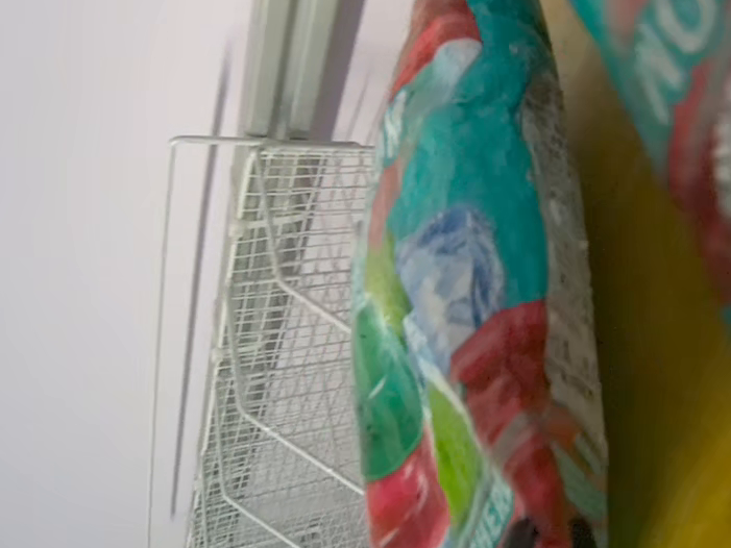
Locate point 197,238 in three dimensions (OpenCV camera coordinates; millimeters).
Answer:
(-97, -24, 470)

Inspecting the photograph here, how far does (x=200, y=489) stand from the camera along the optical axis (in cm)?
66.8

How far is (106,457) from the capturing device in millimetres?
684

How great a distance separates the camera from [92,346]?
548 mm

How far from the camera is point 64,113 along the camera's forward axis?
0.38 m

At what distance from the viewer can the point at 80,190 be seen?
42.4cm

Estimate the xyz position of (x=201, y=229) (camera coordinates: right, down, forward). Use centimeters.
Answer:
(-9.3, -2.8, 46.3)

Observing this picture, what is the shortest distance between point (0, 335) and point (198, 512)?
0.26 meters

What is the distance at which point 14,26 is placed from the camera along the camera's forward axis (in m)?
0.34

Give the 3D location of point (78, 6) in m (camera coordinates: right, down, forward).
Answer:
(-0.120, -0.110, 0.330)

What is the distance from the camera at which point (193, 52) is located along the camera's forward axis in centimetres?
35.6

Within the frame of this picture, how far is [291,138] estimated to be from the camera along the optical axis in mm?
368

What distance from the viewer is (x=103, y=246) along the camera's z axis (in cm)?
46.3
